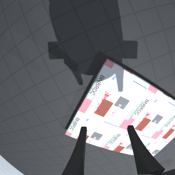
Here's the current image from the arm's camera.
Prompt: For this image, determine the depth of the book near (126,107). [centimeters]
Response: 15.6 cm

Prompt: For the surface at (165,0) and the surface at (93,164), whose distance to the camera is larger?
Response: the surface at (93,164)

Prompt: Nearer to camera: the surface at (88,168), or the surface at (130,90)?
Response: the surface at (130,90)

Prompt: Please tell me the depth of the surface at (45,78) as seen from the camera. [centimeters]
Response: 15.9 cm

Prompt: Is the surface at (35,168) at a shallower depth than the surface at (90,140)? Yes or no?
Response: no

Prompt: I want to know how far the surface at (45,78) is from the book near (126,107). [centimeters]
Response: 12.2 cm

